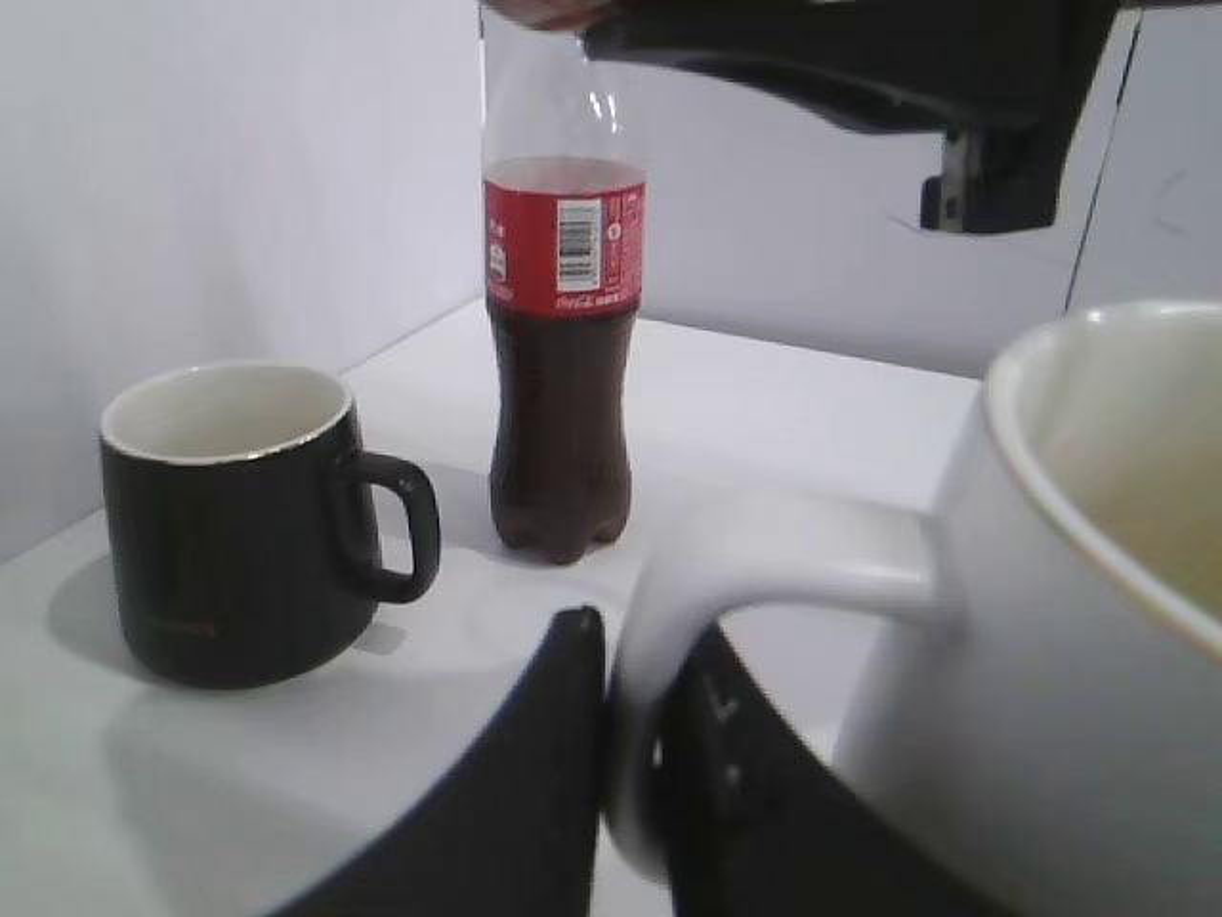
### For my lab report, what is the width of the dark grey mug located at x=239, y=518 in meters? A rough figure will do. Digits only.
0.11

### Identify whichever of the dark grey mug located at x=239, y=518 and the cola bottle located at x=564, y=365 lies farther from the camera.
cola bottle

